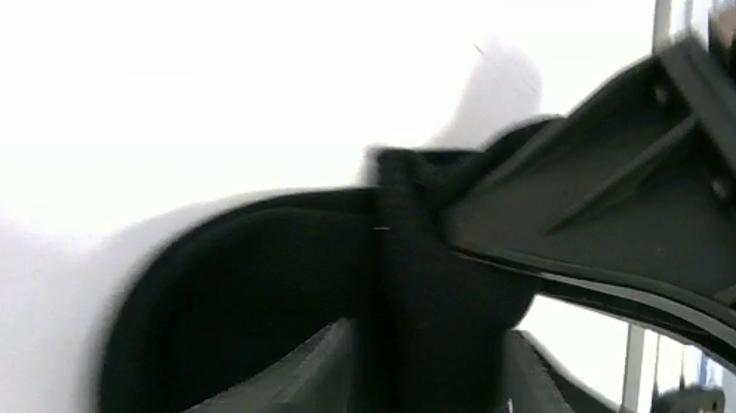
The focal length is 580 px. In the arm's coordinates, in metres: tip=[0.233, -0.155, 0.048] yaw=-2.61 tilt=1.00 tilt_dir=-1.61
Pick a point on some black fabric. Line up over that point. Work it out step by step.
Black fabric: at (283, 267)
Spot straight below the gripper: (392, 329)
Error right in the picture: about -0.025 m
Error up in the picture: about 0.017 m
Picture right, in the arm's axes = (cos(yaw), sin(yaw)) = (cos(-2.61), sin(-2.61)) = (-0.862, -0.507)
Picture up, in the arm's axes = (-sin(yaw), cos(yaw)) = (0.507, -0.862)
Move = error right * picture right + error up * picture up = -0.025 * (-0.862, -0.507) + 0.017 * (0.507, -0.862) = (0.030, -0.002) m
Target = tip + move = (0.233, -0.155) + (0.030, -0.002) = (0.263, -0.157) m
Length of the move = sqrt(0.030^2 + (-0.002)^2) = 0.030 m
Already lined up (within 0.02 m)? 0.030 >= 0.02, so no
